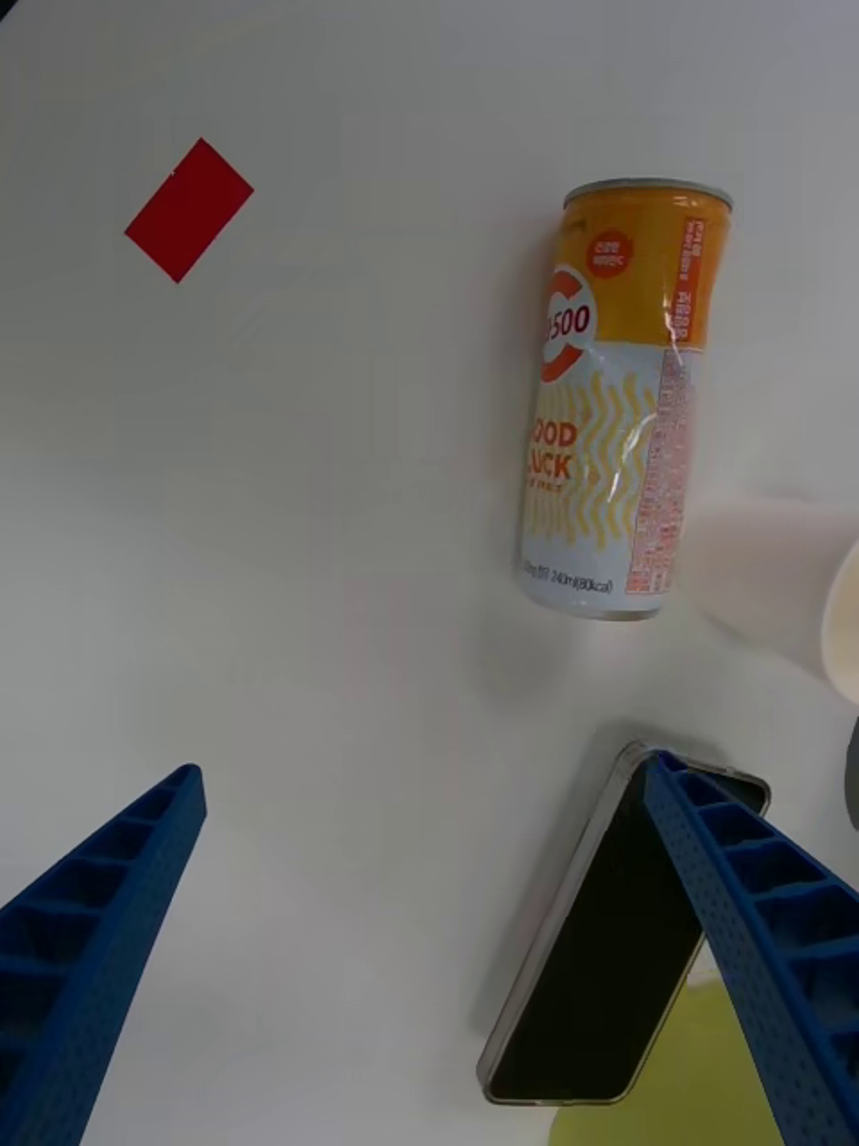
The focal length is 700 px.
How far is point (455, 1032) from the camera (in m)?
0.316
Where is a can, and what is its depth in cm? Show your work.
Pixel: (620, 403)
Endpoints: (581, 617), (650, 180)
Span in pixels = √((650 - 581)² + (617 - 180)²) = 442 px
Actual span ≈ 13.1 cm
Depth = focal length · actual span / span in pixels = 700 · 13.1 / 442 = 20.7 cm
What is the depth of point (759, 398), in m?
0.290
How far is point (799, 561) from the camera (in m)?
0.233
